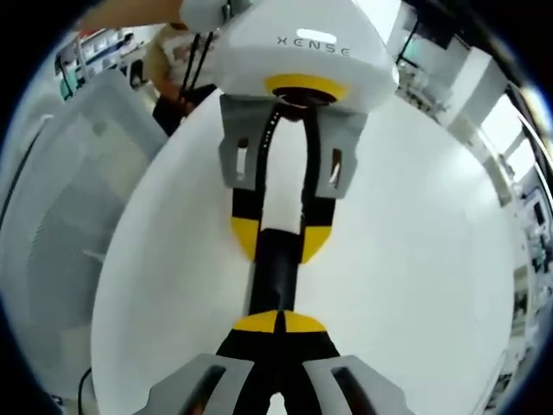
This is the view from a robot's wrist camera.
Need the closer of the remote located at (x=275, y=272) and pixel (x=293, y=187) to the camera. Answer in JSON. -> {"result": "remote located at (x=275, y=272)"}
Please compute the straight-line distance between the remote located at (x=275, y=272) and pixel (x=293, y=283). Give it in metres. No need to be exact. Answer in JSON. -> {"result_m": 0.02}
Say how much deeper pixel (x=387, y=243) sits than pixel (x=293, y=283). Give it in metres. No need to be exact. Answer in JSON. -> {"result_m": 0.04}
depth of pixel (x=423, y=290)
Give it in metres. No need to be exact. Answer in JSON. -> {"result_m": 0.17}
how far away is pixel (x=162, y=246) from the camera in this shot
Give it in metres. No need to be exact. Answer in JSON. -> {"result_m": 0.16}
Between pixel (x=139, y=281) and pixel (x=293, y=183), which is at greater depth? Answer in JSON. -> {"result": "pixel (x=293, y=183)"}
